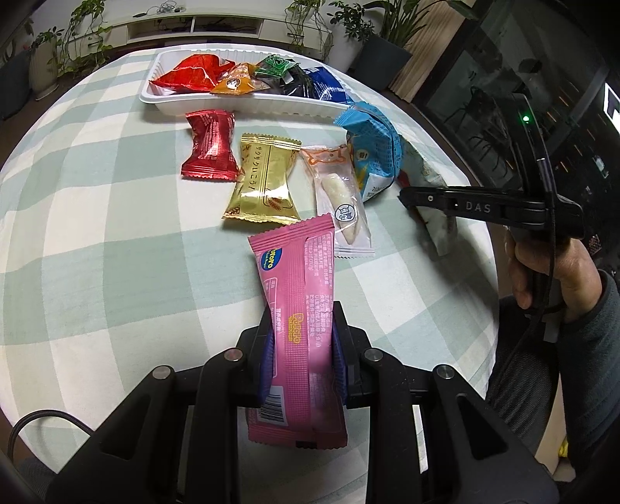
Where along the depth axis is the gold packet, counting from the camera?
17.6 cm

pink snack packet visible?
yes

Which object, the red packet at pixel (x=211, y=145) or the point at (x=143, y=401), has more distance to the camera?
the red packet at pixel (x=211, y=145)

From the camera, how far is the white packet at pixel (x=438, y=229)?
21.8 cm

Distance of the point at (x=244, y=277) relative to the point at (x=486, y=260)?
31.7 cm

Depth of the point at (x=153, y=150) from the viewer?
17.0 cm

